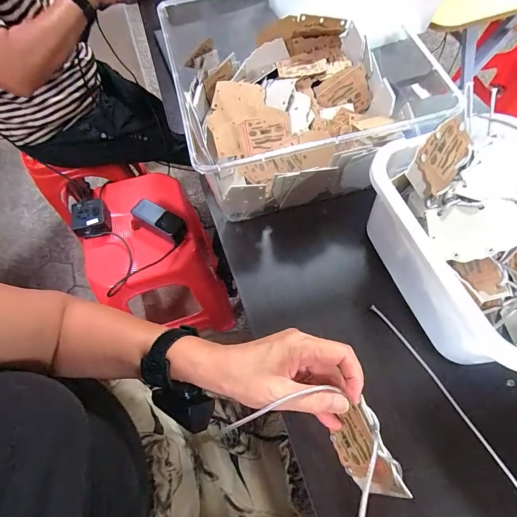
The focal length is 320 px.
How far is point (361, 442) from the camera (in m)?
0.270
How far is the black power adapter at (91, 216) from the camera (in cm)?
76.7
